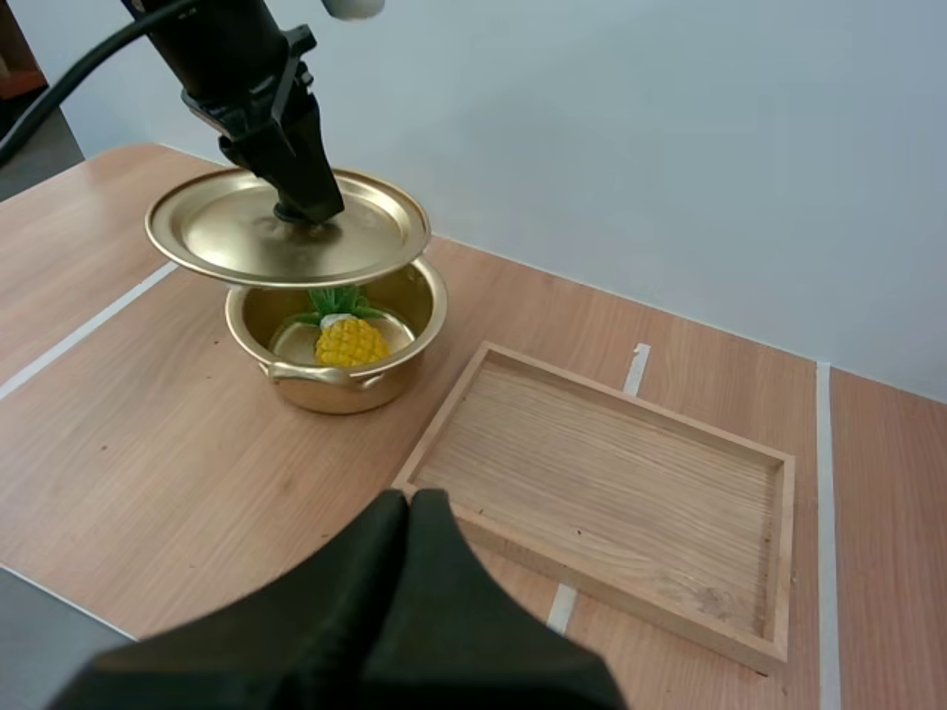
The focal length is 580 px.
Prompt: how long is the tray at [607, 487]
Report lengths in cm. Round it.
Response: Approximately 26 centimeters.

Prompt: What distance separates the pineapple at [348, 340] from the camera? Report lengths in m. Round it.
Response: Approximately 0.43 meters.

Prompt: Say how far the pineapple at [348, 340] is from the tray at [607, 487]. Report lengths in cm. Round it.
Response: Approximately 22 centimeters.

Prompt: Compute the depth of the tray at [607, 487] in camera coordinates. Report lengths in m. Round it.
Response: Approximately 0.42 meters.

